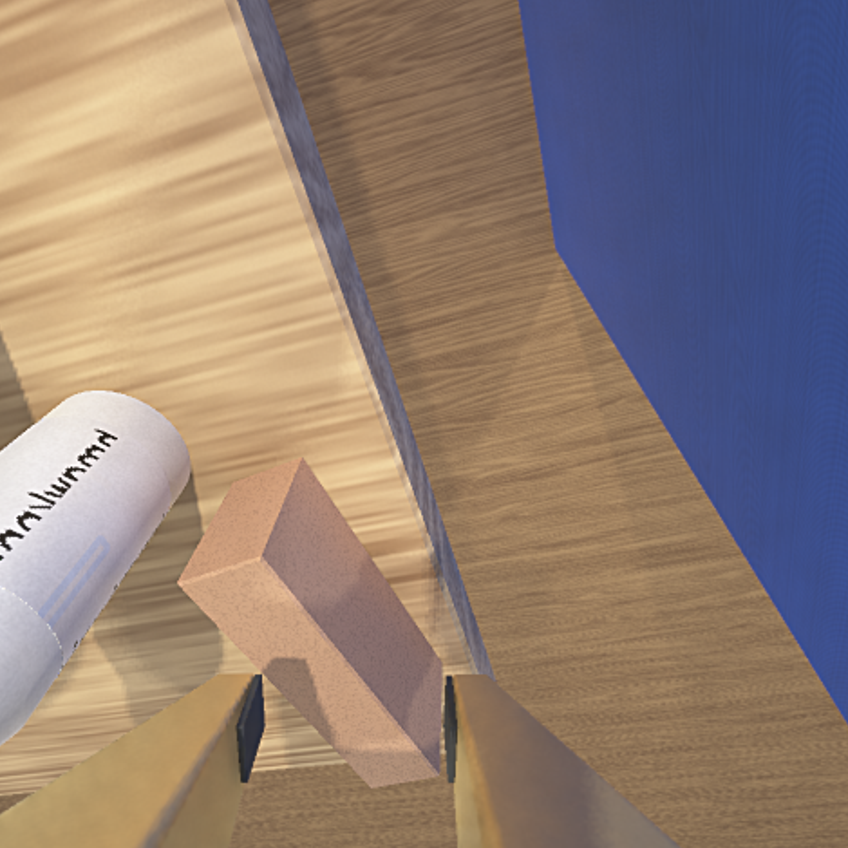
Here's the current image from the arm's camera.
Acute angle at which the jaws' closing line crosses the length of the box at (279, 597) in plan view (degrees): 64
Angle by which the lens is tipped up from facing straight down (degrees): 32
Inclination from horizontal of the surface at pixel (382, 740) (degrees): 0
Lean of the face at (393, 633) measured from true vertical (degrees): 0
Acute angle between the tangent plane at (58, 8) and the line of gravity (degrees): 90
